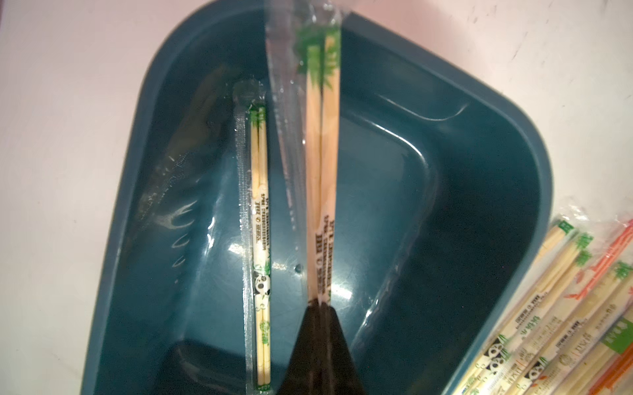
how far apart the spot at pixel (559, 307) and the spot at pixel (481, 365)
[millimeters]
77 mm
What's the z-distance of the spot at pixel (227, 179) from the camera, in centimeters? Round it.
14 cm
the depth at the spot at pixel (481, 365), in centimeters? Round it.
19 cm
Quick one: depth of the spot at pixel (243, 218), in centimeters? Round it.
15 cm
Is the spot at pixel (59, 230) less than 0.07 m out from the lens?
no
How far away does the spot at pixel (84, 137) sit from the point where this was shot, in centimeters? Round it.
13 cm
